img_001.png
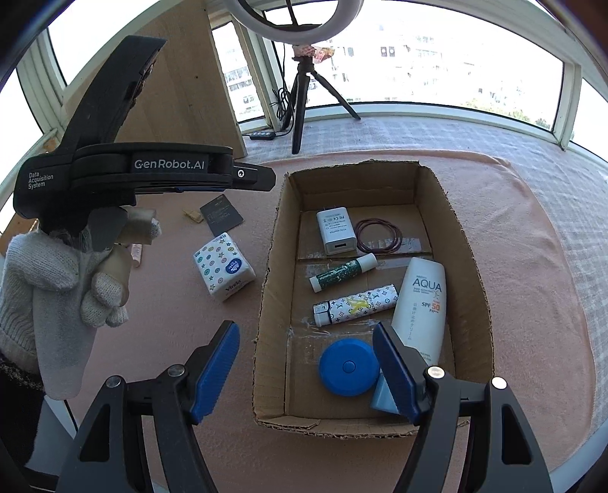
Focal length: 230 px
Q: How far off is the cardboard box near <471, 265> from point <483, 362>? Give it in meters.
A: 0.079 m
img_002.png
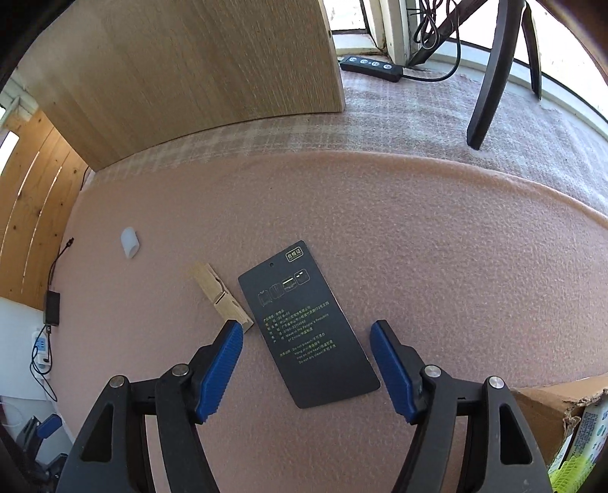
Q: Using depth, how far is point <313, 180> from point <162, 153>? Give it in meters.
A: 0.227 m
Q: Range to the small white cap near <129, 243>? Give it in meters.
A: 0.191 m
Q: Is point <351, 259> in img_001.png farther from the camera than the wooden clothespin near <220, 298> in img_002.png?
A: yep
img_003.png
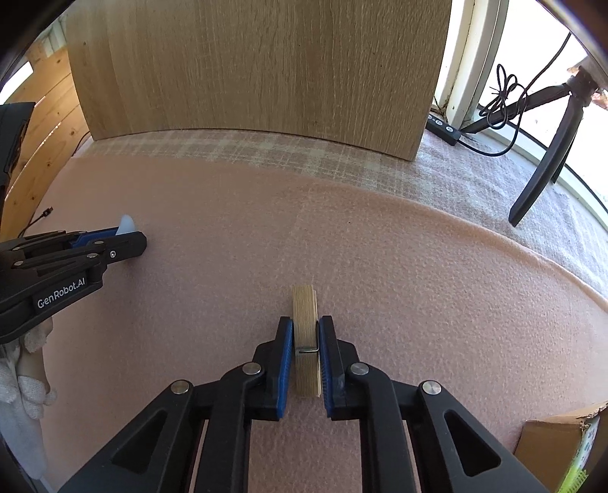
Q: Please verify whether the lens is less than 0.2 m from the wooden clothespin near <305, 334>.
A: yep
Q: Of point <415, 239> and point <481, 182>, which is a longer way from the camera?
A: point <481, 182>
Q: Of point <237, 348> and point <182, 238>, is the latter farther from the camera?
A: yep
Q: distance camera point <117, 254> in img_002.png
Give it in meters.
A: 0.212 m
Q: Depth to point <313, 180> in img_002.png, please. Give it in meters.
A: 0.157 m
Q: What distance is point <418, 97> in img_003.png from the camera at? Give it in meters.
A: 0.131 m
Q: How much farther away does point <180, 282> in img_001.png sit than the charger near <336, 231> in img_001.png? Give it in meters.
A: 0.051 m
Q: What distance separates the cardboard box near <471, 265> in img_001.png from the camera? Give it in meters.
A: 0.159 m
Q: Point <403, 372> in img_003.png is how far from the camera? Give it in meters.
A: 0.114 m
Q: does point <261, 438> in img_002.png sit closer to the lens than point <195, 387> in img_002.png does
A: nope
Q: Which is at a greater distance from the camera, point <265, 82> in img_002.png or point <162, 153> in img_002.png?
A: point <162, 153> in img_002.png
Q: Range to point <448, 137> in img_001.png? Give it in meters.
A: 0.373 m
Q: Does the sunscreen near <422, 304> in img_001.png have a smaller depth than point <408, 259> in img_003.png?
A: nope
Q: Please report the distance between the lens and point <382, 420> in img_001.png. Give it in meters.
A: 0.153 m
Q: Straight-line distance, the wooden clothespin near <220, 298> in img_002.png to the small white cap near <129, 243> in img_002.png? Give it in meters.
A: 0.143 m
